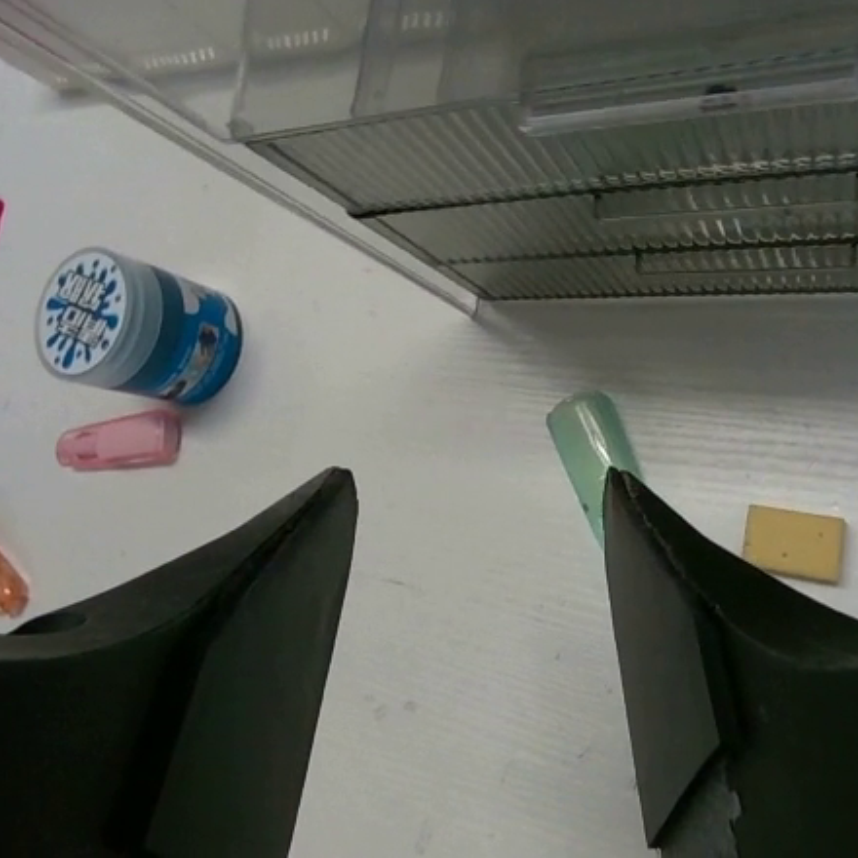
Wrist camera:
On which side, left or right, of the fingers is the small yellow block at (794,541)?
Right

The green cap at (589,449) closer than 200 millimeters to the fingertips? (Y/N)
Y

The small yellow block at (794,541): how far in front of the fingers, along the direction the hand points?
50 millimeters

